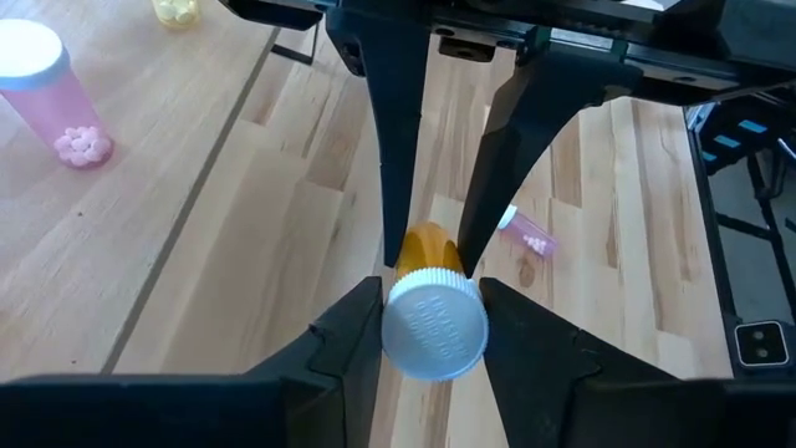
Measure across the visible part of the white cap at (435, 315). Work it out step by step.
Physical span ~ 2.5 cm
Edges: (435, 268), (435, 380)
Span in pixels = 380 - 268 = 112 px
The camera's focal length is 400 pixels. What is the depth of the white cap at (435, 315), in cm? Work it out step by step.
Depth = focal length * physical span / span in pixels = 400 * 2.5 / 112 = 8.9 cm
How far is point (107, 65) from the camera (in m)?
0.21
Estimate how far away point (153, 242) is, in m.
0.18
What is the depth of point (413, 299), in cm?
8.9
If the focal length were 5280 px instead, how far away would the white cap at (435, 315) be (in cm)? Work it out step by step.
Depth = focal length * physical span / span in pixels = 5280 * 2.5 / 112 = 117.9 cm
